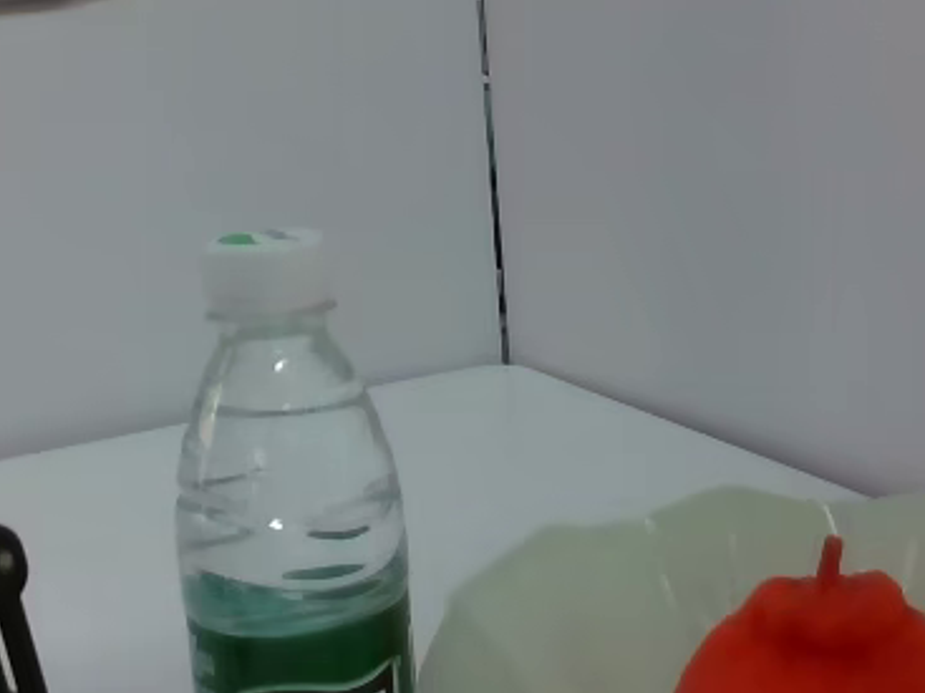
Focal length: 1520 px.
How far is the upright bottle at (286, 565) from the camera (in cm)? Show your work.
Actual span: about 5.8 cm
Edge pixels: (180, 573), (406, 557)
Apparent span = sqrt((406 - 180)^2 + (573 - 557)^2) = 227 px
Depth = focal length * actual span / apparent span = 1520 * 5.8 / 227 = 38.8 cm
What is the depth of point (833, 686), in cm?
39.5
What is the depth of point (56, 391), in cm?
86.6
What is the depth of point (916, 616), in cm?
41.3
